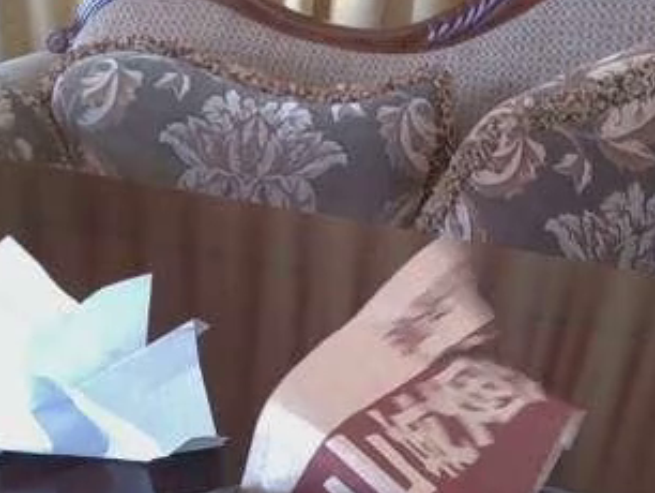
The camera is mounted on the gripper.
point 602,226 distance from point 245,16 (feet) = 2.6
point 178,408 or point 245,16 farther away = point 245,16
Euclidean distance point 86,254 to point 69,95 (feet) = 3.8
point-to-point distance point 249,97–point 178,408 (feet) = 4.0
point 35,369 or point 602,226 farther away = point 602,226
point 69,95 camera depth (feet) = 4.9
